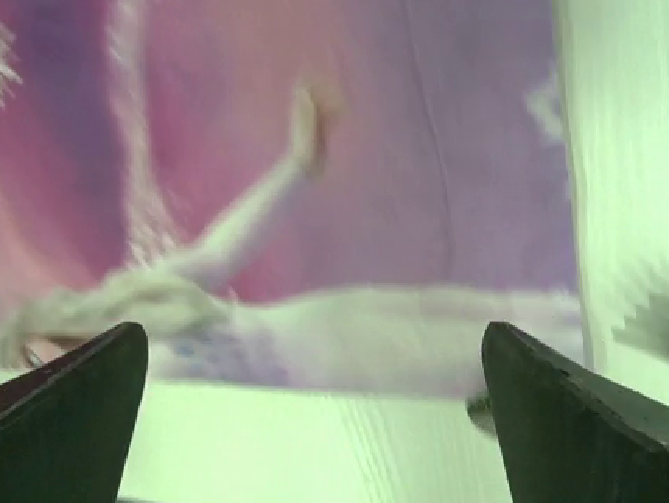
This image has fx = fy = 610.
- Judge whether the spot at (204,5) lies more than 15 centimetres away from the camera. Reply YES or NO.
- YES
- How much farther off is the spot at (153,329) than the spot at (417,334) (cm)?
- Around 6.3 centimetres
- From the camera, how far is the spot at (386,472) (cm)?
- Around 34.5 centimetres
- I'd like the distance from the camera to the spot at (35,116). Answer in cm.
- Around 31.4 centimetres
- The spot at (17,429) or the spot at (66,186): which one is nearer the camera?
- The spot at (17,429)
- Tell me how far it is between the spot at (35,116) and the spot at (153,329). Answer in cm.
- Around 13.2 centimetres
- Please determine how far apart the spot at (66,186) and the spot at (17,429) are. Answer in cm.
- Around 27.0 centimetres
